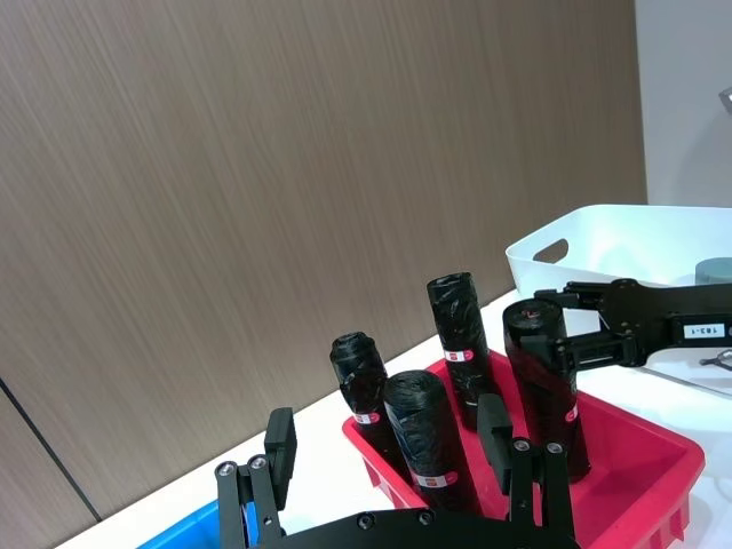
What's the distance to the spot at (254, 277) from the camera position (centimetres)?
54.7
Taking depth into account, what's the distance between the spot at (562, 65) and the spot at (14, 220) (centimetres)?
75.1
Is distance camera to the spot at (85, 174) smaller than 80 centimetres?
Yes.
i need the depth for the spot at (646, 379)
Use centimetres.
47.3
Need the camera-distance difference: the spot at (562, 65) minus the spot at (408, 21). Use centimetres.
12.7
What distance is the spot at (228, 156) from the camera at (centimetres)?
50.8
